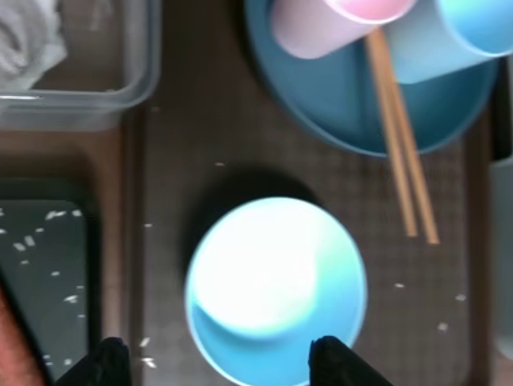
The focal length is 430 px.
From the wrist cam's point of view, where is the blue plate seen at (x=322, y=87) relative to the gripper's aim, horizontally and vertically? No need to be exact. You'd go 8 cm right and 1 cm up.
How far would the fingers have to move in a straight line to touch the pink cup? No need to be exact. Estimated at 22 cm.
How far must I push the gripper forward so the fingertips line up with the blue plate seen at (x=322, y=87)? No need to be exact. About 27 cm.
